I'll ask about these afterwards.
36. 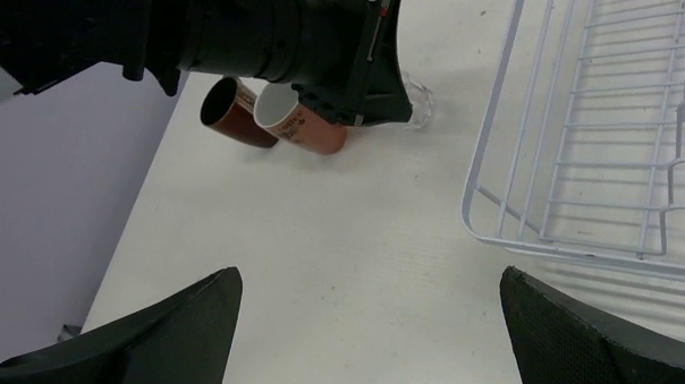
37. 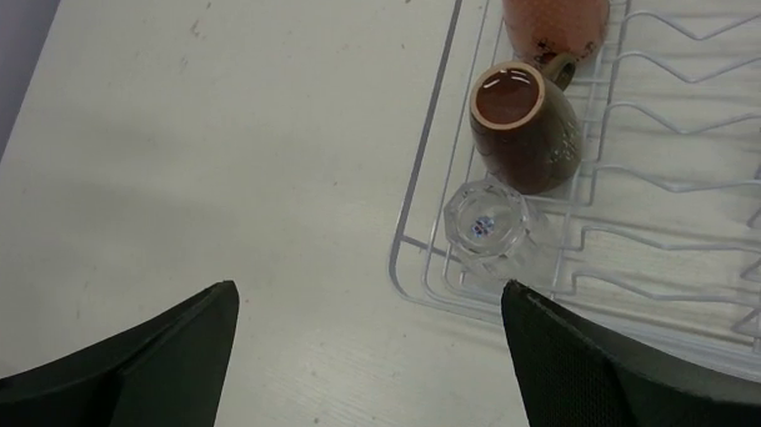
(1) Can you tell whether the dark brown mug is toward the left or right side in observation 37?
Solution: Right
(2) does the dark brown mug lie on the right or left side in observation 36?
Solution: Left
